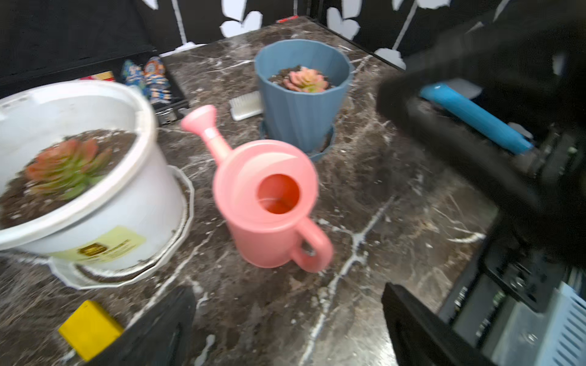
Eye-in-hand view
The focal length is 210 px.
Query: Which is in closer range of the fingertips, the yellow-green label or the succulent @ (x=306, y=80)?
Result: the yellow-green label
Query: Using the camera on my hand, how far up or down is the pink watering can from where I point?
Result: up: 0.002 meters
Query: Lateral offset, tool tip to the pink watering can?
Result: left: 0.020 meters
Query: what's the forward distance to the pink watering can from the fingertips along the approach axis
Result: about 0.104 meters
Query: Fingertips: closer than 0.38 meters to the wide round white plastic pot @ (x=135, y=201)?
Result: yes
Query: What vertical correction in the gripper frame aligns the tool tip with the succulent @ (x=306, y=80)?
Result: up: 0.071 meters
